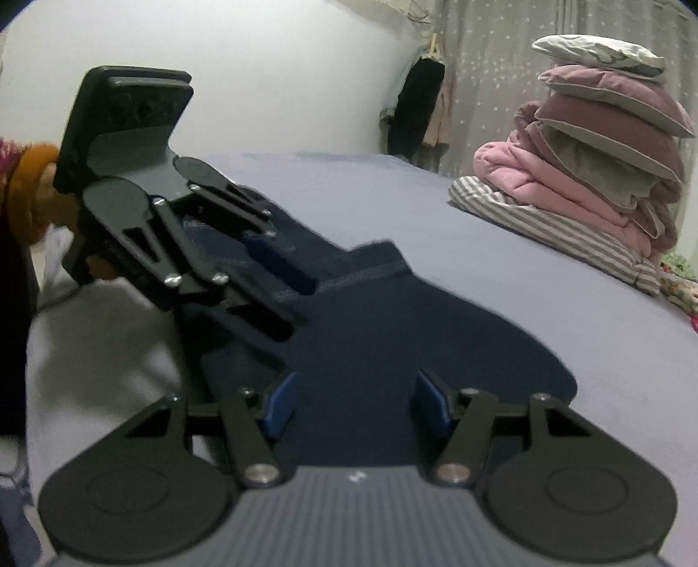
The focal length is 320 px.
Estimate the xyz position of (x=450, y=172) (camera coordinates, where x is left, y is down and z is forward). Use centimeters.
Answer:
(-79.2, -106.3, 251.8)

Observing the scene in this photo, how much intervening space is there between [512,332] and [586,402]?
0.385 ft

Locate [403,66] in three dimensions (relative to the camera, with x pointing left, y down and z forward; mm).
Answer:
(-405, -2013, 2261)

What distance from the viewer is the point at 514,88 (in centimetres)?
191.1

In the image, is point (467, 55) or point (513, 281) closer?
point (513, 281)

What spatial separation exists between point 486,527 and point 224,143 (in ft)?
6.88

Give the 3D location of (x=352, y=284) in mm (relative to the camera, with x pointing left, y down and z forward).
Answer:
(3, -12, 271)

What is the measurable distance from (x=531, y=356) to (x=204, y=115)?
6.519ft

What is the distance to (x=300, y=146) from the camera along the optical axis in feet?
6.85

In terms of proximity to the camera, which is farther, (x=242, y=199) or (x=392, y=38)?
(x=392, y=38)

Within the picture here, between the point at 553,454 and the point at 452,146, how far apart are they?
282.5 cm

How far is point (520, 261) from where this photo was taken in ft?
1.75

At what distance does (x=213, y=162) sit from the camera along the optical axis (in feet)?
3.07

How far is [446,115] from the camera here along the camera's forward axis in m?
2.31

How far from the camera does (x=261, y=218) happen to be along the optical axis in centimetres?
22.5

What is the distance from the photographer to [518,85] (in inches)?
74.14

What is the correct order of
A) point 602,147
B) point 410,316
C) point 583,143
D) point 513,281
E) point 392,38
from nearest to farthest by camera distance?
1. point 410,316
2. point 513,281
3. point 602,147
4. point 583,143
5. point 392,38

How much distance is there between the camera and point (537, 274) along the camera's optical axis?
18.99 inches

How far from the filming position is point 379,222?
1.867ft

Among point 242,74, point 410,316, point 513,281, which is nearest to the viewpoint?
point 410,316

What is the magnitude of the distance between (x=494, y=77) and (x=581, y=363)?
8.752 feet

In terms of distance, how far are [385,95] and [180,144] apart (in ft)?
5.60

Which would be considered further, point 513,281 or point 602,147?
point 602,147
